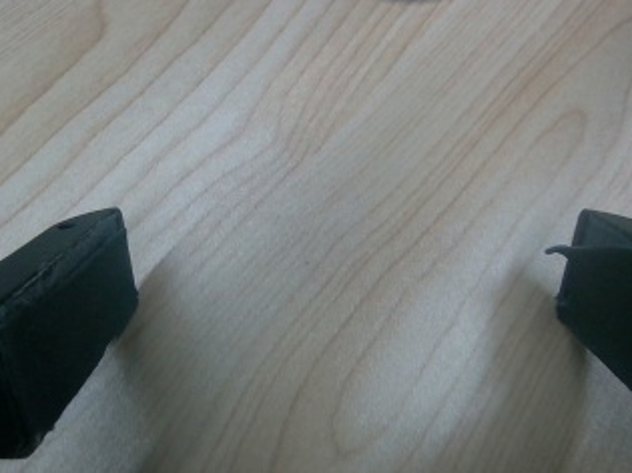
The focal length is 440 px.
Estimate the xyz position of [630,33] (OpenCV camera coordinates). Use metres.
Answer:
(0.092, -0.059, 0.126)

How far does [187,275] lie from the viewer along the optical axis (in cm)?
9.7

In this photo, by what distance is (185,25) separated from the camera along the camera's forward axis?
12.5 cm

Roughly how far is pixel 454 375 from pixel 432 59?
0.277 ft

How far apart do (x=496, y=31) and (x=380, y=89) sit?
0.135 feet

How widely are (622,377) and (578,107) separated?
0.244 feet

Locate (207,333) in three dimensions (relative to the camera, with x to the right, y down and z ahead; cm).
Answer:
(-2.3, 2.1, 9.2)

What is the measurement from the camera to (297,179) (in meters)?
0.106

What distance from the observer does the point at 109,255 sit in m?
0.077

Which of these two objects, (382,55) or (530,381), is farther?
(382,55)

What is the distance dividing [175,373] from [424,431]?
0.051 metres

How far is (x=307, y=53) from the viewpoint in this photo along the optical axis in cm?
12.1

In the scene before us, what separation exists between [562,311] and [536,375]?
15 mm

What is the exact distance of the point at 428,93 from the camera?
0.116 metres

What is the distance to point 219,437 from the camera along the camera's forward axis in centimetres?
8.4

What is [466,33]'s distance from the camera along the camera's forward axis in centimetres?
12.5

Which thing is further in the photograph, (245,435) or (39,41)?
(39,41)

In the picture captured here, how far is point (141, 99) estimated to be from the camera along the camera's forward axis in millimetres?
115

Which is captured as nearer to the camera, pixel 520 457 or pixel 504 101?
pixel 520 457

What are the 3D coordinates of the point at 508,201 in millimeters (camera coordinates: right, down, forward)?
(46, -8, 105)

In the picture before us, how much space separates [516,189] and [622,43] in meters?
0.062
